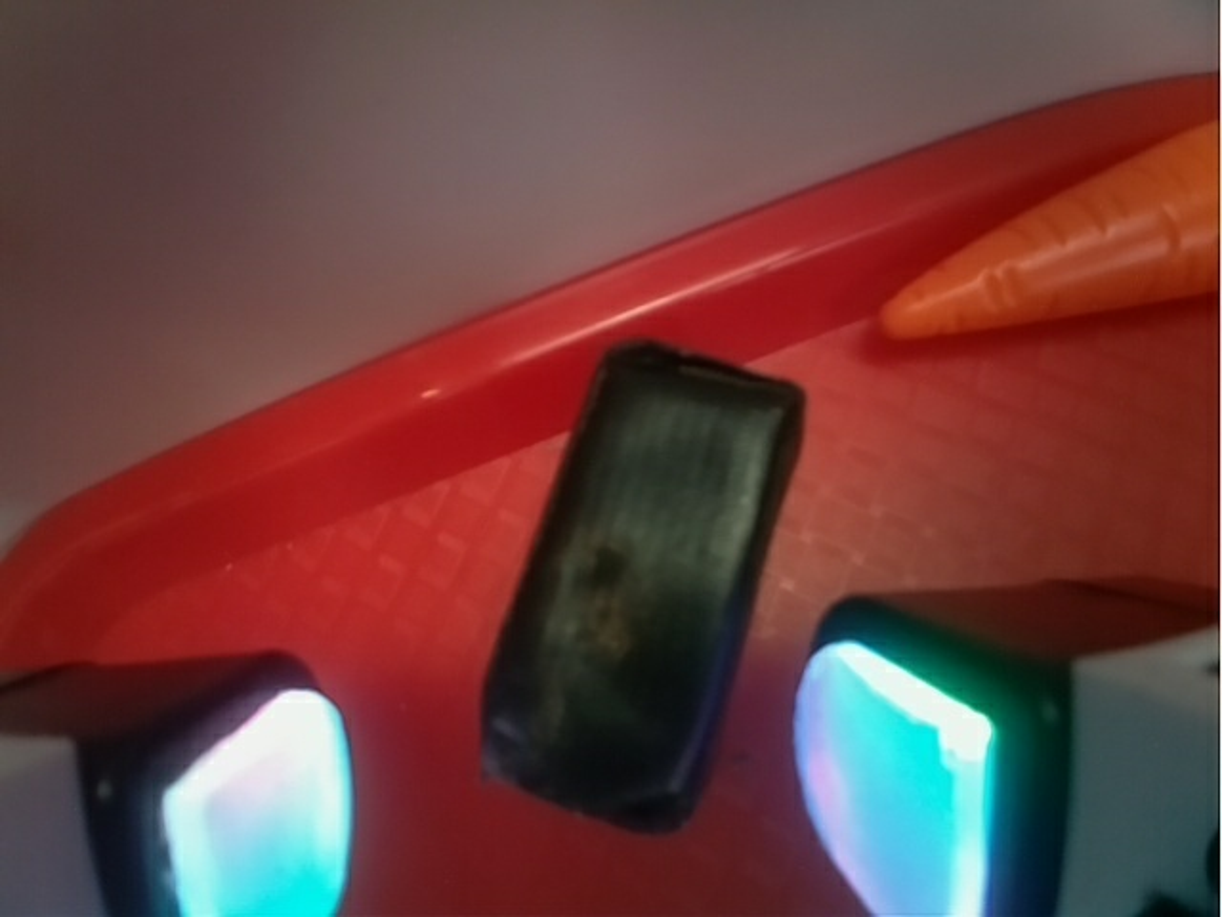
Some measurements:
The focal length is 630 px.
How much is the width of the black box at [648, 583]?
Answer: 0.023 m
How far does the black box at [648, 583] extend at its longest?
A. 0.046 m
B. 0.014 m
C. 0.026 m
Answer: A
Need depth of the black box at [648, 583] from the camera.
A. 0.104 m
B. 0.062 m
C. 0.036 m
Answer: B
